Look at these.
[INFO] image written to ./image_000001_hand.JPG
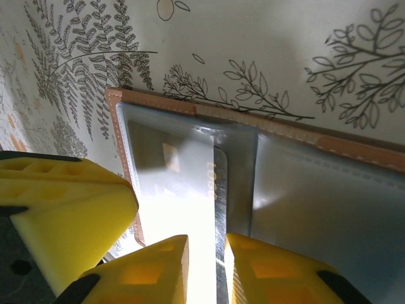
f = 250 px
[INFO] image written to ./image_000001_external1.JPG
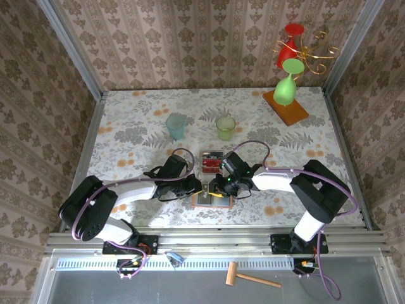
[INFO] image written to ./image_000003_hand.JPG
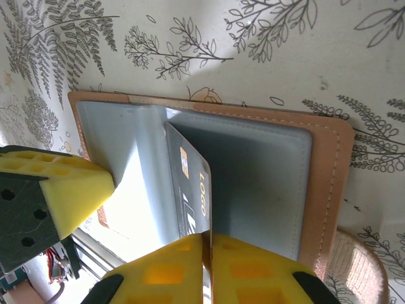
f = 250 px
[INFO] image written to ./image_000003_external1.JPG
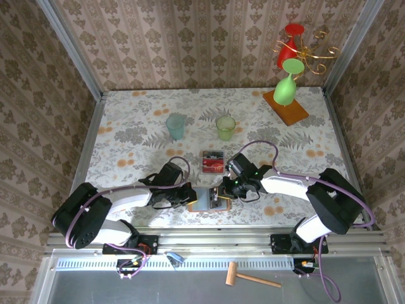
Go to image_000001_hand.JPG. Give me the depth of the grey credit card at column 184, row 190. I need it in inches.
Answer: about 4.4 in
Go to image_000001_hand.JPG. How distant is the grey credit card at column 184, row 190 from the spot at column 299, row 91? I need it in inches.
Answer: about 2.6 in
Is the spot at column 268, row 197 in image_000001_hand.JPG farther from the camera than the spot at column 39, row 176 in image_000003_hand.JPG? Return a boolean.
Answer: false
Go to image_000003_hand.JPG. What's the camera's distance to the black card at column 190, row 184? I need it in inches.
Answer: about 4.5 in
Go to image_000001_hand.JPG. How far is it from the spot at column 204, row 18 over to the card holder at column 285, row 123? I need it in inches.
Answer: about 1.6 in
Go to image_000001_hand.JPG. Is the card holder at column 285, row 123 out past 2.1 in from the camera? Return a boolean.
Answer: true
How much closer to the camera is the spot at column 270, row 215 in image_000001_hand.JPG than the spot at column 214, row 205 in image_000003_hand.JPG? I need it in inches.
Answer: 1.2 in
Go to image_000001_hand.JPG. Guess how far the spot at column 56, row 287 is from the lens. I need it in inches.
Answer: about 3.3 in
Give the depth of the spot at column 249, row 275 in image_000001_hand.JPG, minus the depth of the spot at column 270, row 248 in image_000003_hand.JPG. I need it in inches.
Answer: -1.7 in
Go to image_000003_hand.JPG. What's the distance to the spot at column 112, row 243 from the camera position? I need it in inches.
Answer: about 8.8 in
